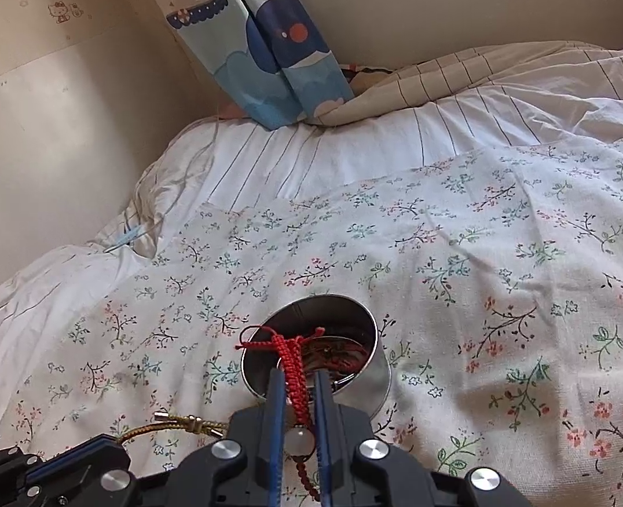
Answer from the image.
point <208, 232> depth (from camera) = 0.640 meters.
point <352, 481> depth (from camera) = 0.067 meters.
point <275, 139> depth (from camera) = 0.839 meters.
